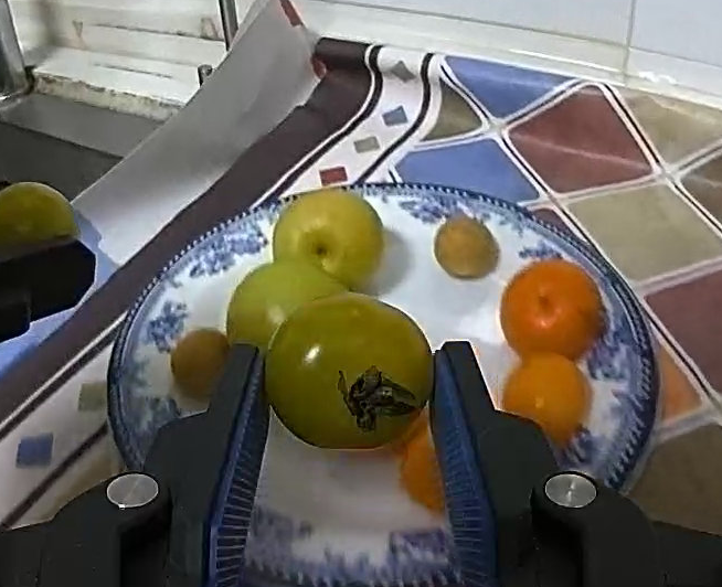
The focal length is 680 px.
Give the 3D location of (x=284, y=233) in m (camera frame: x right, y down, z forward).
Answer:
(-0.032, -0.025, 0.283)

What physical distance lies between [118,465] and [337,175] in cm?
20.6

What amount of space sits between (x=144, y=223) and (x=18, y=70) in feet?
0.922

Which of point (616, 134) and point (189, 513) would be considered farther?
point (616, 134)

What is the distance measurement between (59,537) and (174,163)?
12.41 inches

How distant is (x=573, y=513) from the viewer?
0.251 ft

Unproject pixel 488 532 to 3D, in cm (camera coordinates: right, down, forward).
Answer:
(1.5, 3.0, 7.9)

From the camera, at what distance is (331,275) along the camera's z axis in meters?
0.279

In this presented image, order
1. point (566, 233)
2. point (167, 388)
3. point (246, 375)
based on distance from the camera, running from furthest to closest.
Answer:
point (566, 233) → point (167, 388) → point (246, 375)

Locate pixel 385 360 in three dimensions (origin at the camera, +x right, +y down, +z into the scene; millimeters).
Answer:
(4, 11, 110)

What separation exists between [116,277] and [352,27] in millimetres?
233

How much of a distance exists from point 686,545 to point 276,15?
1.256 feet

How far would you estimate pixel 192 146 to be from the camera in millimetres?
367

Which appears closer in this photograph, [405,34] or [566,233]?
[566,233]

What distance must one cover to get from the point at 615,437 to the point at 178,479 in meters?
0.187

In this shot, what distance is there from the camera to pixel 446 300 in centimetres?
30.1

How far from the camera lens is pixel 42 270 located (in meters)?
0.145

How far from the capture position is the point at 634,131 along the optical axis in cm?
36.3

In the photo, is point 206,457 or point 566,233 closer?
point 206,457

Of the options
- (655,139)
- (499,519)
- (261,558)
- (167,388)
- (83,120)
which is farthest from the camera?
(83,120)

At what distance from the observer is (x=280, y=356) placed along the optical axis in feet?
0.374

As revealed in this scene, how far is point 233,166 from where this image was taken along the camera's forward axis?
15.47 inches

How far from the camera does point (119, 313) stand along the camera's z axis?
306mm
